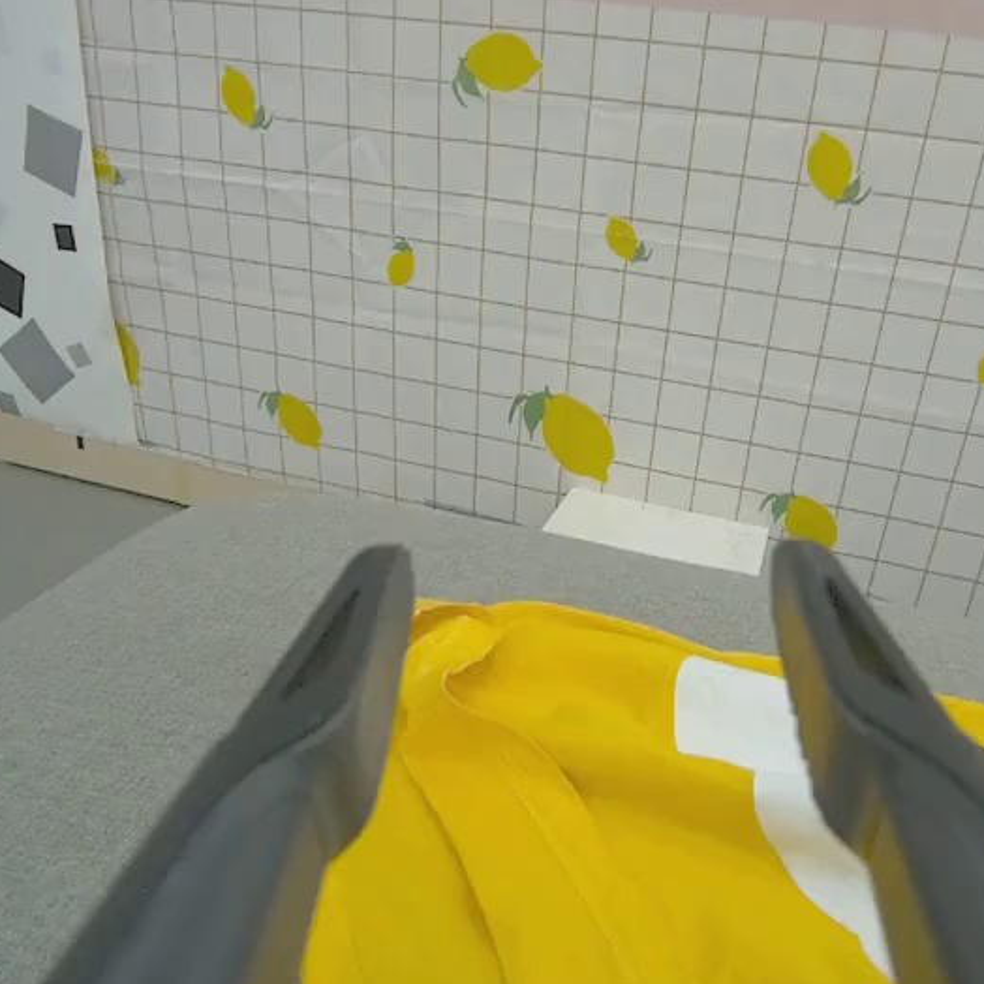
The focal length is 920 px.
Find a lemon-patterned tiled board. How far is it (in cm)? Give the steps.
Position in the image: (921, 299)
Edges: (704, 510), (777, 22)
Span in pixels = √((777 - 704)² + (510 - 22)²) = 493 px
Actual span ≈ 45.1 cm
Depth = focal length · actual span / span in pixels = 920 · 45.1 / 493 = 84.2 cm
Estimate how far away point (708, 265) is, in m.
0.854
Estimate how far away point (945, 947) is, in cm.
6.5
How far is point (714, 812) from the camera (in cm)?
27.8
